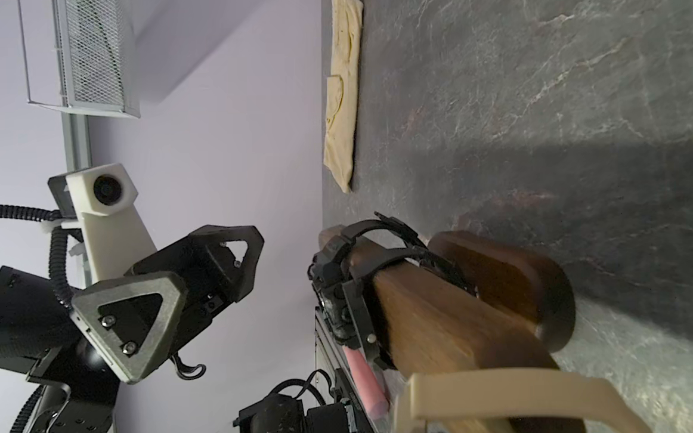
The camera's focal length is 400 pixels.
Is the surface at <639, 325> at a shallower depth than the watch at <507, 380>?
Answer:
No
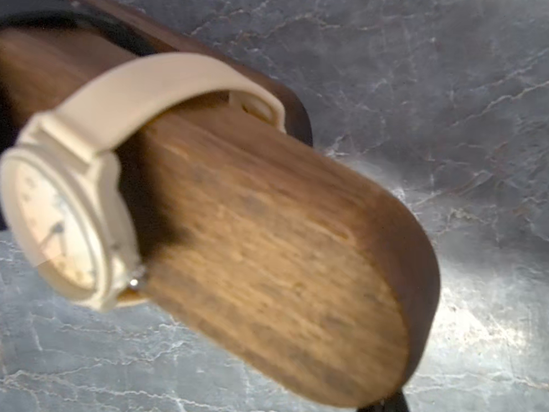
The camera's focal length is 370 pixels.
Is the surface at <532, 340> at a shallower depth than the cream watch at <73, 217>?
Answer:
No
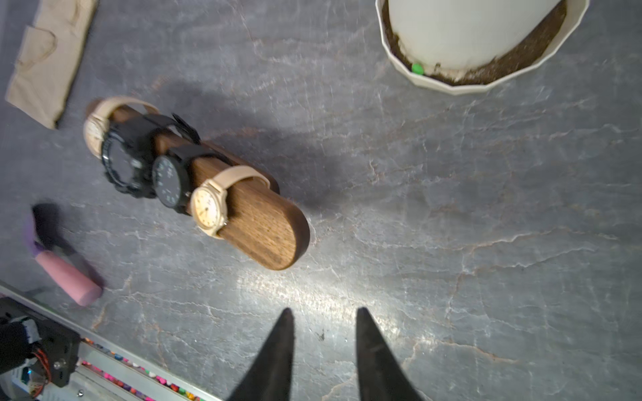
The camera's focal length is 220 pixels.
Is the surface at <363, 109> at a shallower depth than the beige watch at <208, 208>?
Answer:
No
